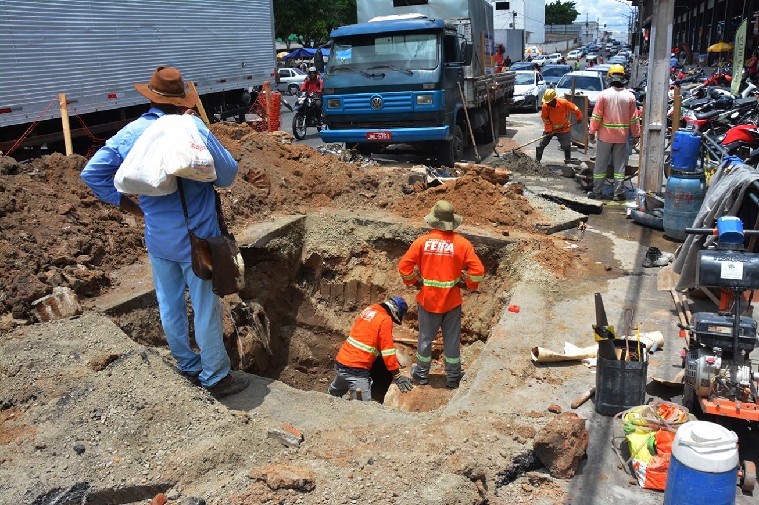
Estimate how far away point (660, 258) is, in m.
6.492
